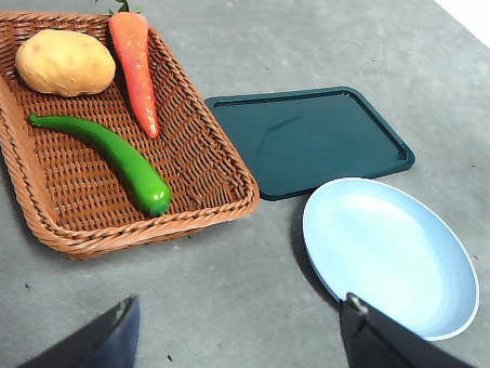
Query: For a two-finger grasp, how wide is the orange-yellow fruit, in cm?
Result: 6.2 centimetres
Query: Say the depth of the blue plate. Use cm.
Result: 53.4 centimetres
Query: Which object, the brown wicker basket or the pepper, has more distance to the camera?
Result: the pepper
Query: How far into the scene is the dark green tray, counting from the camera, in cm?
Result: 61.7 centimetres
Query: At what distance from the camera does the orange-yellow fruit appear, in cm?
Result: 46.6 centimetres
